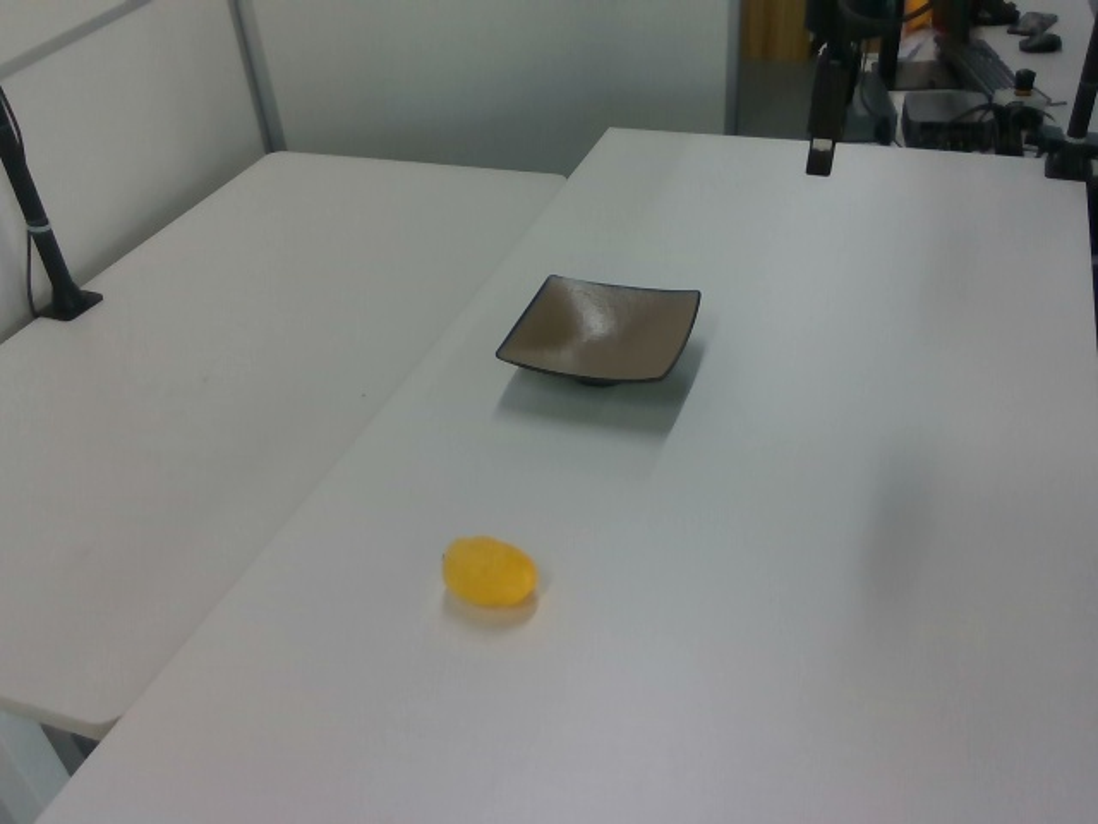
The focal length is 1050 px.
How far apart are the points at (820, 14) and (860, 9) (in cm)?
3.3
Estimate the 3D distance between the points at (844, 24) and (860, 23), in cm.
1.2
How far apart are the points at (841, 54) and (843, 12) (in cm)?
3.3
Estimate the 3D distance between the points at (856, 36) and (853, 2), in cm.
2.8
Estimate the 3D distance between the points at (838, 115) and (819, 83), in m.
0.031
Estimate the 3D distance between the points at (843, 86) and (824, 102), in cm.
1.9
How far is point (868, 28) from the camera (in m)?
0.873
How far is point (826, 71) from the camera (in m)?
0.867
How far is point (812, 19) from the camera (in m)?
0.889
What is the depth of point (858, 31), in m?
0.873
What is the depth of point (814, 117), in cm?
88.6
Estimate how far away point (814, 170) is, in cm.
93.6
